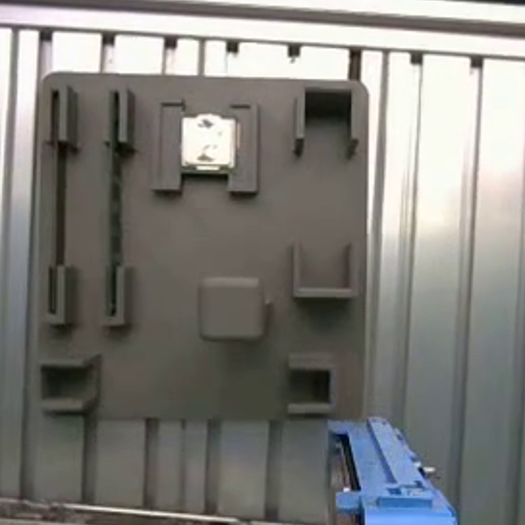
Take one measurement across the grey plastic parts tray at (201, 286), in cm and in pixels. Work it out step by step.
Actual span: about 21.5 cm
Edges: (196, 418), (204, 80)
Apparent span = sqrt((204 - 196)^2 + (418 - 80)^2) = 338 px
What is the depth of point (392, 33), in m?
0.500
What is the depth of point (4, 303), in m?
0.492
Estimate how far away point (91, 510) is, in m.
0.482
